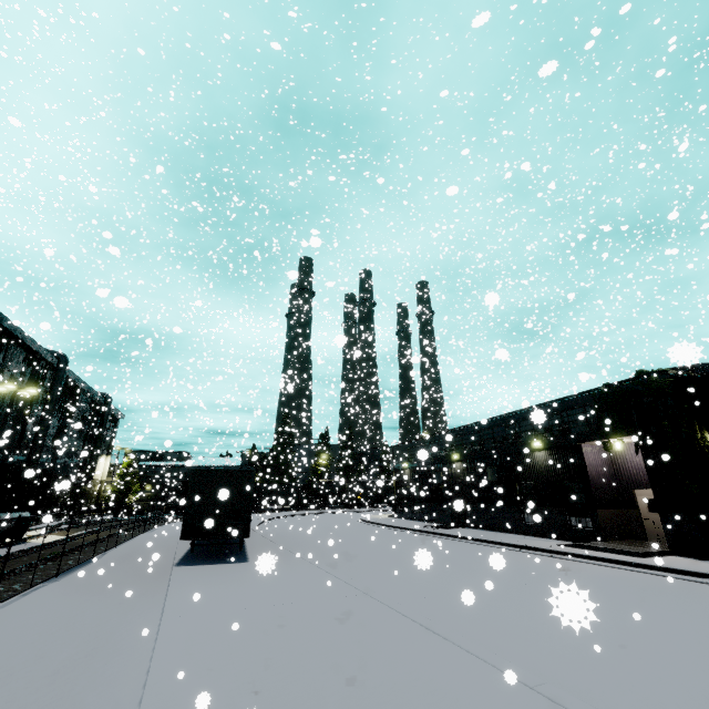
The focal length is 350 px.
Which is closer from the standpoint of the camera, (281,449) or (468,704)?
(468,704)

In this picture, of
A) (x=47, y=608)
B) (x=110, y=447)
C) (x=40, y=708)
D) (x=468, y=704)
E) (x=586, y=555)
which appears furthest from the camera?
(x=110, y=447)

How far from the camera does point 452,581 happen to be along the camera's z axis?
12320 millimetres

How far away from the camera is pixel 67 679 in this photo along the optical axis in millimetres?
6180

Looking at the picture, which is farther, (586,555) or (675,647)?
(586,555)

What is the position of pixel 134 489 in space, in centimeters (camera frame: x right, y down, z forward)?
(-3594, 2200, 5794)

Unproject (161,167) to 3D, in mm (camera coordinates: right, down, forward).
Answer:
(-4126, -3984, 7566)

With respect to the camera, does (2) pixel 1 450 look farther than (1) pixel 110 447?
No

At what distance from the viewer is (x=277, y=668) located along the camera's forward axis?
5594mm

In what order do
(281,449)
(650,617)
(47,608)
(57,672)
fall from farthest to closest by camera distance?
(281,449) > (47,608) > (650,617) > (57,672)

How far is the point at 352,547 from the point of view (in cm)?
2005

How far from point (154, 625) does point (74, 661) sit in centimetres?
223

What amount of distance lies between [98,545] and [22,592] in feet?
33.5

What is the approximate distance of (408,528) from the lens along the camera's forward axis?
28.4 metres

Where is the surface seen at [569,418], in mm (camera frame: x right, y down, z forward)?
(12812, 3787, 21078)

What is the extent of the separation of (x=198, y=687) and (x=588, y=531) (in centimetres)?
2095

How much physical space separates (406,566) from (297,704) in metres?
11.4

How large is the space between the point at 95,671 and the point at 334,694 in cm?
487

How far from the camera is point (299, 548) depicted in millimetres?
19750

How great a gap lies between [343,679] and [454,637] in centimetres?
254

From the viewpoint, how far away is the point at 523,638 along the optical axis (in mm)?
7391

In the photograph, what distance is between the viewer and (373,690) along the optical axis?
4.95 m

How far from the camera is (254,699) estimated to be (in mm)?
4746
